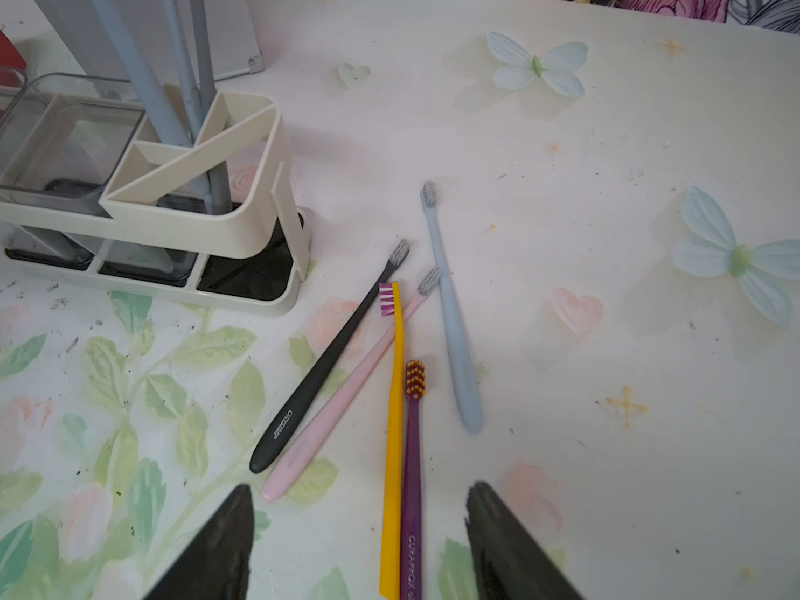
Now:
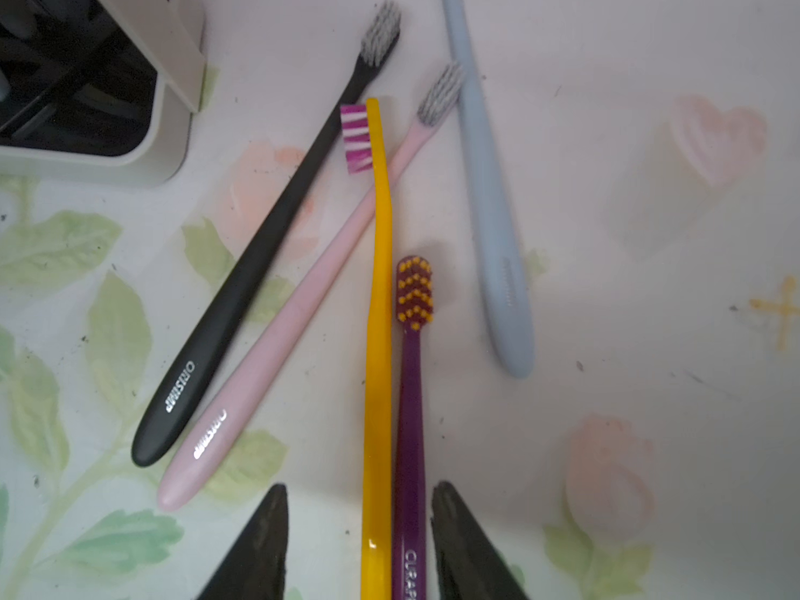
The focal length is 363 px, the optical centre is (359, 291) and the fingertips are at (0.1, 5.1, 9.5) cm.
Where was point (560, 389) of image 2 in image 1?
[500, 443]
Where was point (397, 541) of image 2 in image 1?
[404, 530]
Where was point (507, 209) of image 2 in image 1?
[465, 339]
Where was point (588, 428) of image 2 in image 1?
[518, 469]
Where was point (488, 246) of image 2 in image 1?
[455, 358]
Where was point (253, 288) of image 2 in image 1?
[326, 373]
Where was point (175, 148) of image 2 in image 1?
[292, 298]
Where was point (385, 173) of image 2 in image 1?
[401, 316]
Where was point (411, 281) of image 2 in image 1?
[413, 372]
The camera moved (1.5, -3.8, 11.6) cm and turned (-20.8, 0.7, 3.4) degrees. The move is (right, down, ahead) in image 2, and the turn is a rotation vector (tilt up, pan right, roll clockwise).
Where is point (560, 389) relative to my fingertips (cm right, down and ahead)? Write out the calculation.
Same point in image 1: (500, 443)
Lens distortion: small, but non-square pixels can throw off triangulation
Depth ≈ 13.8 cm
Right of the camera ≈ 7.6 cm
Down from the camera ≈ 3.5 cm
From the fingertips = (right, down, depth) - fingertips = (7.6, 3.5, 13.8) - (0.1, 5.1, 9.5) = (7.5, -1.6, 4.3) cm
Between the fingers? no
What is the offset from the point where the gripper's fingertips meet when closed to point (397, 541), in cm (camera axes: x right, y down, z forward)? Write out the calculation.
Same point in image 1: (404, 530)
Lens distortion: small
Corrected for the turn = (404, 530) rotated by (20.8, -0.7, -3.4) degrees = (402, 369)
Shift in y = 369 - 541 = -172 px
Pixels from centre = 369 - 291 = 78 px
Depth = (focal length · move down - pixels from centre · move ahead) / shift = (363 · (-3.8) - 78 · 11.6) / (-172) = (-1379.4 - 904.8) / (-172) = -2284.2 / (-172) = 13.3 cm
Right of the camera ≈ 1.4 cm
Down from the camera ≈ 8.5 cm
From the fingertips = (right, down, depth) - fingertips = (1.4, 8.5, 13.3) - (0.1, 5.1, 9.5) = (1.3, 3.4, 3.8) cm
Between the fingers? no
